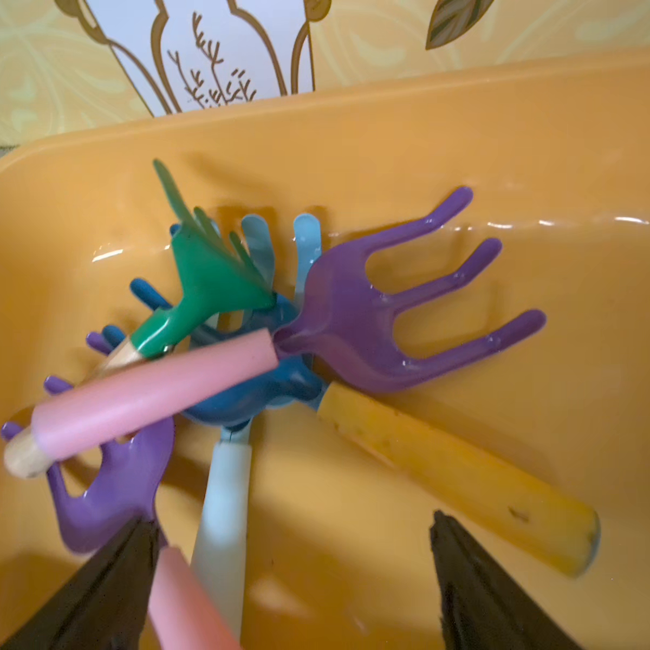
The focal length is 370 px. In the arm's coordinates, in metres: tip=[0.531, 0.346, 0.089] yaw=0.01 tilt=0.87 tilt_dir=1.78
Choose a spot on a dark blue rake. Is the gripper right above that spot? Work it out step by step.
Dark blue rake: at (248, 394)
Spot straight below the gripper: (317, 516)
Offset right in the image ≈ -0.027 m
Offset up in the image ≈ 0.046 m
Image right, in the arm's axes = (cos(yaw), sin(yaw)) = (cos(0.01), sin(0.01)) = (1.000, 0.010)
Image up, in the arm's axes = (-sin(yaw), cos(yaw)) = (-0.010, 1.000)
Move = offset right × image right + offset up × image up = -0.027 × (1.000, 0.010) + 0.046 × (-0.010, 1.000) = (-0.027, 0.046) m
New position = tip + move = (0.531, 0.346) + (-0.027, 0.046) = (0.504, 0.392) m
Length of the move = √((-0.027)² + 0.046²) = 0.053 m
Lined up (within 0.02 m)? 0.053 ≥ 0.02, so no
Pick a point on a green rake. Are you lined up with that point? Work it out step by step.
Green rake: at (207, 280)
Spot straight below the gripper: (317, 516)
Offset right in the image ≈ -0.038 m
Offset up in the image ≈ 0.086 m
Image right, in the arm's axes = (cos(yaw), sin(yaw)) = (cos(0.01), sin(0.01)) = (1.000, 0.010)
Image up, in the arm's axes = (-sin(yaw), cos(yaw)) = (-0.010, 1.000)
Move = offset right × image right + offset up × image up = -0.038 × (1.000, 0.010) + 0.086 × (-0.010, 1.000) = (-0.039, 0.086) m
New position = tip + move = (0.531, 0.346) + (-0.039, 0.086) = (0.492, 0.432) m
Length of the move = √((-0.039)² + 0.086²) = 0.094 m
Lined up (within 0.02 m)? 0.094 ≥ 0.02, so no
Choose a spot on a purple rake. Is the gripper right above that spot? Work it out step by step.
Purple rake: at (365, 333)
Spot straight below the gripper: (317, 516)
Offset right in the image ≈ 0.026 m
Offset up in the image ≈ 0.071 m
Image right, in the arm's axes = (cos(yaw), sin(yaw)) = (cos(0.01), sin(0.01)) = (1.000, 0.010)
Image up, in the arm's axes = (-sin(yaw), cos(yaw)) = (-0.010, 1.000)
Move = offset right × image right + offset up × image up = 0.026 × (1.000, 0.010) + 0.071 × (-0.010, 1.000) = (0.025, 0.071) m
New position = tip + move = (0.531, 0.346) + (0.025, 0.071) = (0.556, 0.417) m
Length of the move = √(0.025² + 0.071²) = 0.075 m
Lined up (within 0.02 m)? 0.075 ≥ 0.02, so no
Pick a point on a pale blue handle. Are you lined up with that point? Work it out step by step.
Pale blue handle: at (221, 507)
Spot straight below the gripper: (317, 516)
Offset right in the image ≈ -0.037 m
Offset up in the image ≈ 0.003 m
Image right, in the arm's axes = (cos(yaw), sin(yaw)) = (cos(0.01), sin(0.01)) = (1.000, 0.010)
Image up, in the arm's axes = (-sin(yaw), cos(yaw)) = (-0.010, 1.000)
Move = offset right × image right + offset up × image up = -0.037 × (1.000, 0.010) + 0.003 × (-0.010, 1.000) = (-0.037, 0.003) m
New position = tip + move = (0.531, 0.346) + (-0.037, 0.003) = (0.494, 0.349) m
Length of the move = √((-0.037)² + 0.003²) = 0.037 m
Lined up (within 0.02 m)? 0.037 ≥ 0.02, so no
